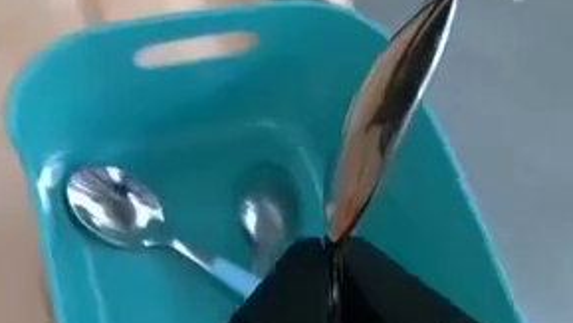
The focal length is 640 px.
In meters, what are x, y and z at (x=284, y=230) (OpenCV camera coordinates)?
(-0.001, 0.030, 0.284)

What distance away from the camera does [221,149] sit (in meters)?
0.293

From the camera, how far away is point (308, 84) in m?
0.276

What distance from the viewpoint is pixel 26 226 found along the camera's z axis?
26.4cm

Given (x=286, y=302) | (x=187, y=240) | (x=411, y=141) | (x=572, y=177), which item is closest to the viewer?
(x=286, y=302)

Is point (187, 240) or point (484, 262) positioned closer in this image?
point (484, 262)

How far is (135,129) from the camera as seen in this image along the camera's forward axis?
27.4cm

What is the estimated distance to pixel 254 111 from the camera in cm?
29.1

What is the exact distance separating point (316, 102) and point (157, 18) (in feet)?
0.278

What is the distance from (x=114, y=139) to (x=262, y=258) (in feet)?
0.266

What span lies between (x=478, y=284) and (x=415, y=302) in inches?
6.33

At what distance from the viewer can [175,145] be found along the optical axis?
28.6 cm

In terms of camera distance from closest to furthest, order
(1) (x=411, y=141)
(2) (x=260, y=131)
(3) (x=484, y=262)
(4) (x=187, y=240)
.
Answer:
(3) (x=484, y=262) → (1) (x=411, y=141) → (4) (x=187, y=240) → (2) (x=260, y=131)

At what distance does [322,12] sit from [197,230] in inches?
4.16

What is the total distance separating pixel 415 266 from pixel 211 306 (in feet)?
0.279

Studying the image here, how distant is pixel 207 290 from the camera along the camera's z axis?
0.887ft

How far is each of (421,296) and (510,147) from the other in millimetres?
1414

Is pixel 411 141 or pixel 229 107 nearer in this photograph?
pixel 411 141

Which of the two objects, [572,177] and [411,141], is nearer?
[411,141]

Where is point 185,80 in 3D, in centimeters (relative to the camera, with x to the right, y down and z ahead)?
(-4.0, -3.2, 25.7)

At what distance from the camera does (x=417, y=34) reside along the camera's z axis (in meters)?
0.120

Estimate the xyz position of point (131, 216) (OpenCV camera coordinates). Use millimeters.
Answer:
(-63, 23, 263)

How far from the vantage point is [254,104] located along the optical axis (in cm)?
28.7
